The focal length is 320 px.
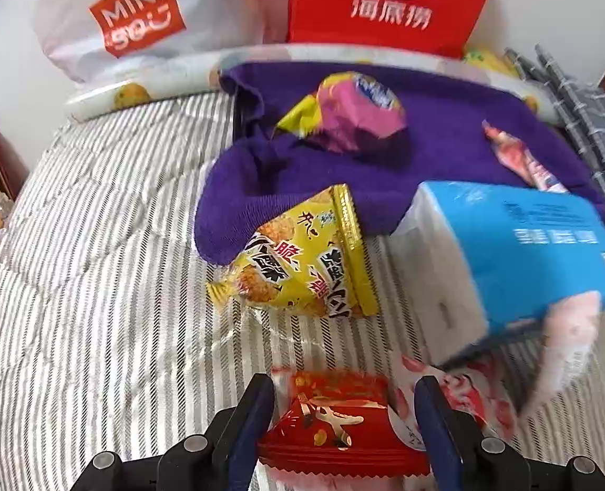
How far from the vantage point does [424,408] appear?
87 mm

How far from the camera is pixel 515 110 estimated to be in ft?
1.032

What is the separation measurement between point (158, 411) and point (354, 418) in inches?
4.17

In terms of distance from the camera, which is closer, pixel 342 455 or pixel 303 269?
pixel 342 455

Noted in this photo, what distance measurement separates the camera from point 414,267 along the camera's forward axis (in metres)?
0.173

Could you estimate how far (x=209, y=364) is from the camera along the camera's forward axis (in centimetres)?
15.4

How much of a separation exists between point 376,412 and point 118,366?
14.1cm

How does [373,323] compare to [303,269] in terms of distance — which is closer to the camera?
[303,269]

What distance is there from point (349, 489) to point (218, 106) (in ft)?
1.073

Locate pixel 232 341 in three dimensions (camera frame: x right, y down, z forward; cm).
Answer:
(-3.8, 4.9, 16.2)

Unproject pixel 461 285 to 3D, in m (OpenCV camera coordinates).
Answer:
(0.070, 0.016, 0.129)

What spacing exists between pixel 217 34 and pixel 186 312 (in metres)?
0.293

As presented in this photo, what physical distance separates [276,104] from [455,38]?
0.256m

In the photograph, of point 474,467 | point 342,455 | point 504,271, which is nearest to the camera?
point 474,467

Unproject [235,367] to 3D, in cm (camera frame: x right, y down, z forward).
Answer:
(-3.5, 6.0, 15.4)

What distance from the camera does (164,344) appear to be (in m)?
0.159

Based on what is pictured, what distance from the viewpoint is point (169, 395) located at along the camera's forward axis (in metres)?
0.143

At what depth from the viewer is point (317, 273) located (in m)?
0.143

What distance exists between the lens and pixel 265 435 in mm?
90

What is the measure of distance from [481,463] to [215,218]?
0.535 feet

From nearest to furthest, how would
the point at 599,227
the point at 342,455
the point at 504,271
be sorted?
1. the point at 342,455
2. the point at 504,271
3. the point at 599,227

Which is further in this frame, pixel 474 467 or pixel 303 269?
pixel 303 269

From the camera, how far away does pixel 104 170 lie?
0.246 metres
